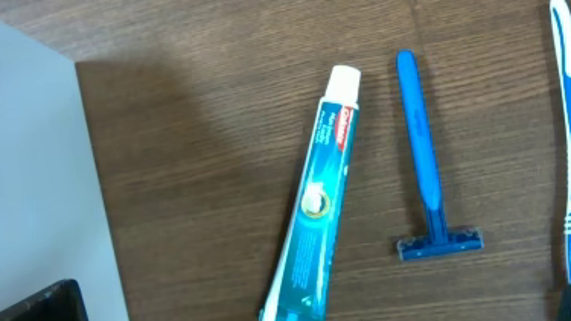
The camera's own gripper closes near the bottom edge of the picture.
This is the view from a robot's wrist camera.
Q1. Which is the closer one to the gripper tips, the blue-and-white toothpaste tube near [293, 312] or the toothbrush?
A1. blue-and-white toothpaste tube

Q2. if the hand moves 0.29 m straight ahead, does it still fall short of the blue plastic razor near [445, 241]
(yes/no)
A2. no

Q3. Exercise: find the lateral displacement from the fingertips to the blue plastic razor near [445, 241]. I need it in m.
A3. right: 0.055

